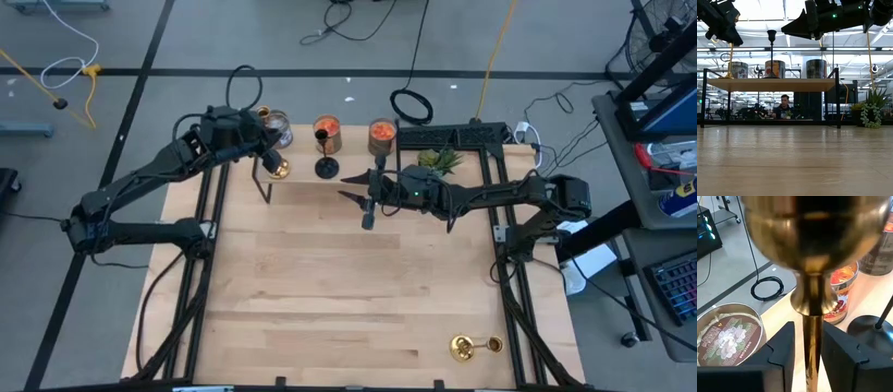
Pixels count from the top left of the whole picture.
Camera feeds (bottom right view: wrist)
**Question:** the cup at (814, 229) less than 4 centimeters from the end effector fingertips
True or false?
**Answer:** False

